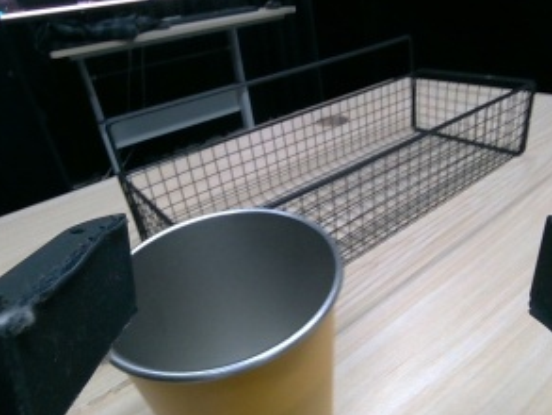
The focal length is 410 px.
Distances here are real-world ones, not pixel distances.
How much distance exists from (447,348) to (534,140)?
1.083 ft

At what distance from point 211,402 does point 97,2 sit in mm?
2116

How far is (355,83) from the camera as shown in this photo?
5.872 feet

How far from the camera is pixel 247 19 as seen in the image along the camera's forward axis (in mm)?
1730

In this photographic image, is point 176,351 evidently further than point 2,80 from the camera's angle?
No

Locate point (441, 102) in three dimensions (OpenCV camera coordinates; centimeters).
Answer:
(25.6, -16.1, 61.4)

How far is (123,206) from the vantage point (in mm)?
470

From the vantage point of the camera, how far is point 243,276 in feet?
0.629

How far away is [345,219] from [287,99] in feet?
8.343

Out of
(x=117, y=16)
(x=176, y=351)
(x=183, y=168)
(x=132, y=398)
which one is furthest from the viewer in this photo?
(x=117, y=16)

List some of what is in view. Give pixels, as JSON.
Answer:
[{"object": "cup", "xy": [240, 349]}]

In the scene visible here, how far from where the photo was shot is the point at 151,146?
2.515 m

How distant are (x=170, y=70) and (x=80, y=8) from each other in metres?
0.517

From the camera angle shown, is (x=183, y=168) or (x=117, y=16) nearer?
(x=183, y=168)

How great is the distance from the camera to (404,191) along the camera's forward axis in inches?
15.55

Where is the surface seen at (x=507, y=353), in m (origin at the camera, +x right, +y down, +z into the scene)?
(0.130, 0.082, 0.222)

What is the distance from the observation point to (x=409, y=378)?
0.723 ft

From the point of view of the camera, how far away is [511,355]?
22.0 cm
